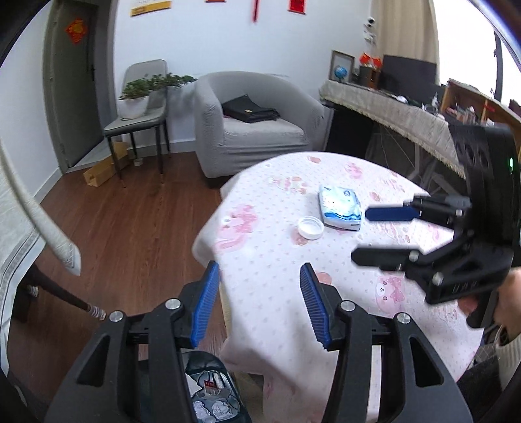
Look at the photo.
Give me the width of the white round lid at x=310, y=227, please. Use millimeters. 33 mm, roughly.
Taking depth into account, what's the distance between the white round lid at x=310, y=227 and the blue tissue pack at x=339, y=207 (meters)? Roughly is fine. It comes to 0.05 m.
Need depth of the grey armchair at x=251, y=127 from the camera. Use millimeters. About 999 mm from the camera.
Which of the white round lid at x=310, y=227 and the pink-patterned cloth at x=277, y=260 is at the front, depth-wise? The pink-patterned cloth sits closer.
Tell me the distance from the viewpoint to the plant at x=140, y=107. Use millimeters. I'd say 948 mm.
